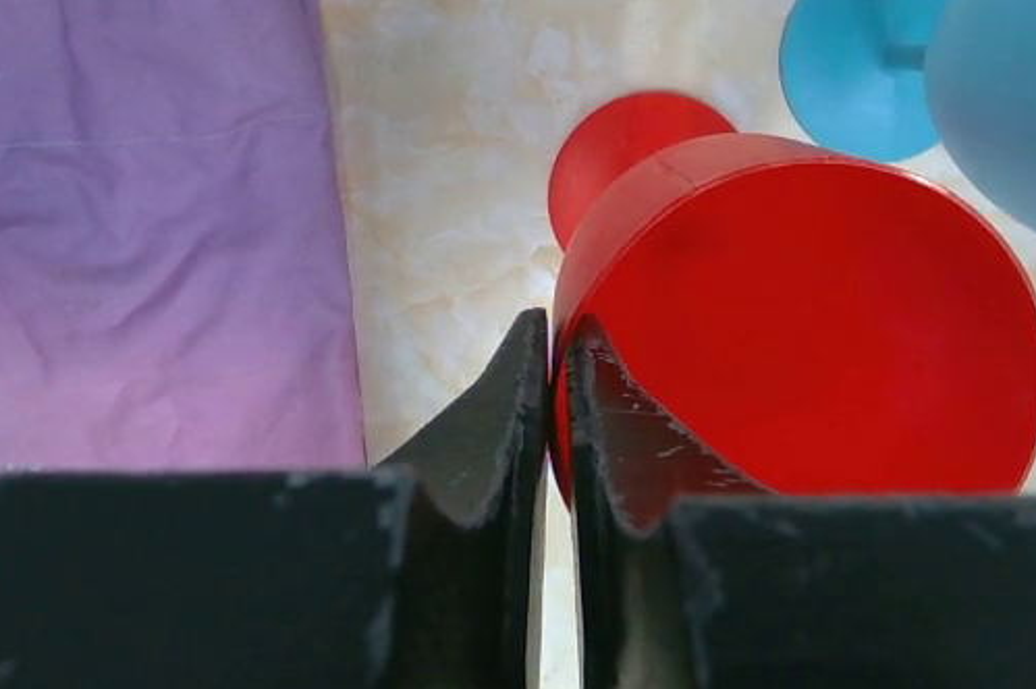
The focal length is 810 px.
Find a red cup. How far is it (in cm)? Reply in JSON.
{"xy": [833, 322], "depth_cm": 17.2}
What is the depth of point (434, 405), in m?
0.30
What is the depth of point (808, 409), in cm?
17.3
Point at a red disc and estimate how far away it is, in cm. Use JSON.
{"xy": [632, 127], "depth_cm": 27.4}
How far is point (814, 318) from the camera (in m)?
0.17
